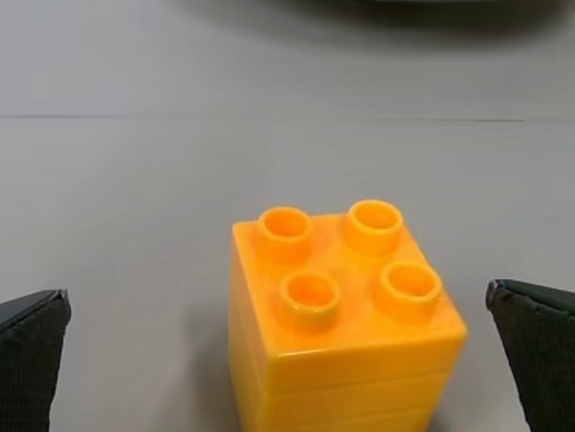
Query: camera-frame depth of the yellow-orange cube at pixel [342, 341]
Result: 0.092 m
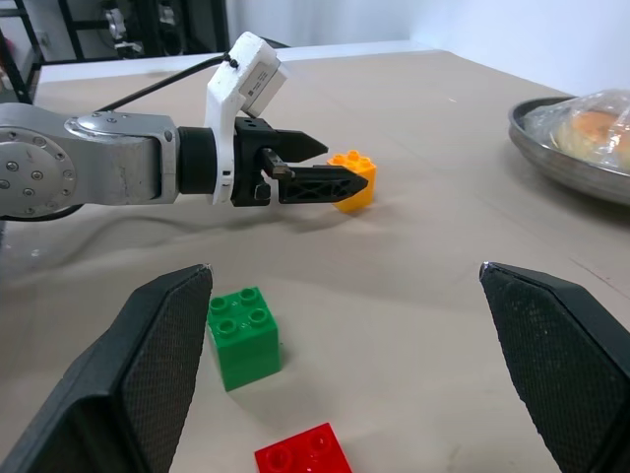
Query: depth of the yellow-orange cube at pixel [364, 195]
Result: 0.328 m
